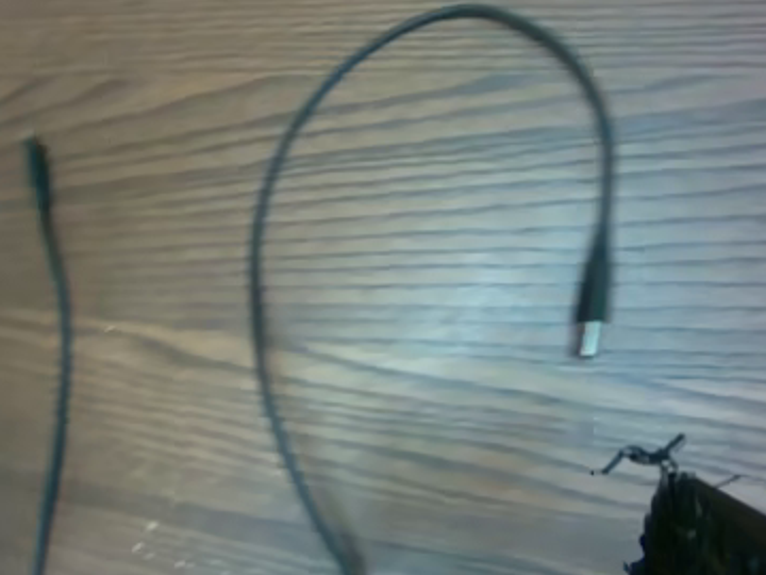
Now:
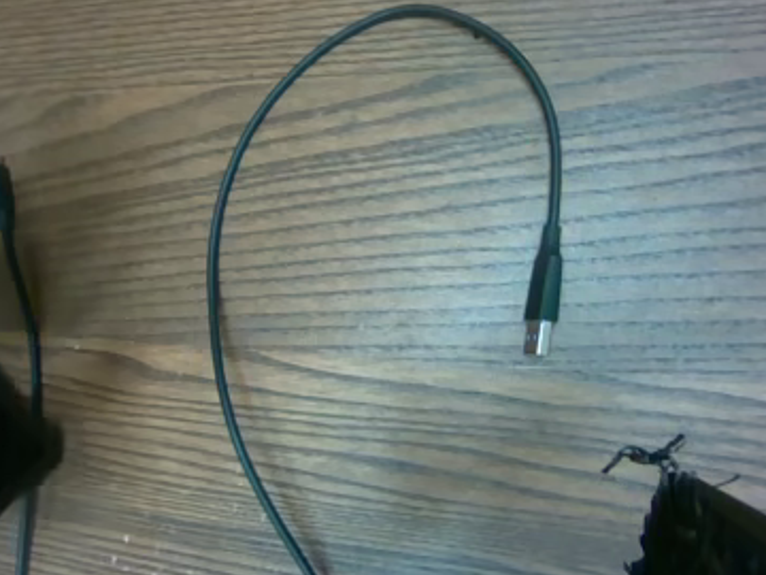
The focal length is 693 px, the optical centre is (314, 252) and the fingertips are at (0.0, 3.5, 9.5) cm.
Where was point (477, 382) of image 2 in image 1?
[521, 381]
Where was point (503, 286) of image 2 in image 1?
[550, 287]
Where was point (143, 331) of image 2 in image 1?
[179, 315]
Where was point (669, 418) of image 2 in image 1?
[713, 425]
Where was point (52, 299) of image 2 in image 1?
[84, 279]
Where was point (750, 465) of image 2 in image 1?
out of view
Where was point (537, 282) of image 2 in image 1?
[586, 284]
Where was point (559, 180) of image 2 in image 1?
[611, 185]
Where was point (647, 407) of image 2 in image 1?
[692, 413]
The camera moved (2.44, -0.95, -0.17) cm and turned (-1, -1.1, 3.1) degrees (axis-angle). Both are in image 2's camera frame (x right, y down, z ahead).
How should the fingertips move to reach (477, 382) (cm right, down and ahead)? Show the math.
Same point in image 1: (521, 381)
Lens distortion: small
Corrected for the turn = (521, 381) rotated by (1, 1.1, -3.1) degrees = (541, 358)
Parallax in x = 541 - 477 = 64 px
Pixels from centre = 541 - 314 = 227 px
Depth = (focal length * move right - pixels from centre * move ahead) / parallax = (693 * 2.44 - 227 * (-0.17)) / 64 = (1690.92 - (-38.59)) / 64 = 1729.51 / 64 = 27.0 cm
Right of the camera = (x - centre x) * depth / focal length = (477 - 314) * 27.0 / 693 = 6.4 cm
Down from the camera = (y - centre y) * depth / focal length = (382 - 252) * 27.0 / 693 = 5.1 cm
From the fingertips = (right, down, depth) - fingertips = (6.4, 5.1, 27.0) - (0.0, 3.5, 9.5) = (6.4, 1.6, 17.5) cm
If I closed now, would that point be between the fingertips? no
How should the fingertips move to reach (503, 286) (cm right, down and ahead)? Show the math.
Same point in image 1: (550, 287)
Lens distortion: small
Corrected for the turn = (550, 287) rotated by (1, 1.1, -3.1) degrees = (566, 262)
Parallax in x = 566 - 503 = 63 px
Pixels from centre = 566 - 314 = 252 px
Depth = (focal length * move right - pixels from centre * move ahead) / parallax = (693 * 2.44 - 252 * (-0.17)) / 63 = (1690.92 - (-42.84)) / 63 = 1733.76 / 63 = 27.5 cm
Right of the camera = (x - centre x) * depth / focal length = (503 - 314) * 27.5 / 693 = 7.5 cm
Down from the camera = (y - centre y) * depth / focal length = (286 - 252) * 27.5 / 693 = 1.3 cm
From the fingertips = (right, down, depth) - fingertips = (7.5, 1.3, 27.5) - (0.0, 3.5, 9.5) = (7.5, -2.2, 18.0) cm
If I closed now, would that point be between the fingertips? no
